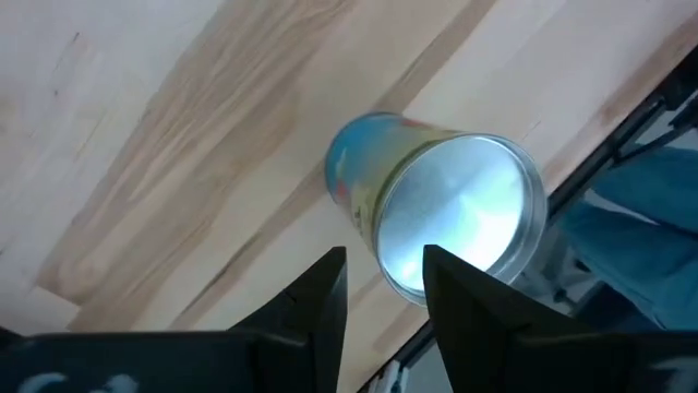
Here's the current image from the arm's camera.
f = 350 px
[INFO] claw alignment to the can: Right 3.3 cm, then up 0.9 cm
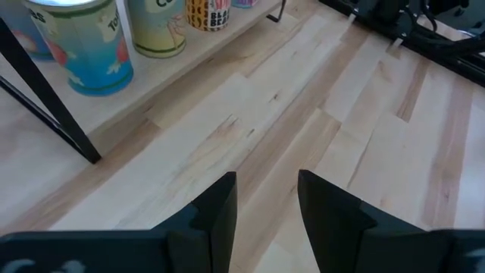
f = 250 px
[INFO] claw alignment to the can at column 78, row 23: Left 14.3 cm, then up 7.6 cm
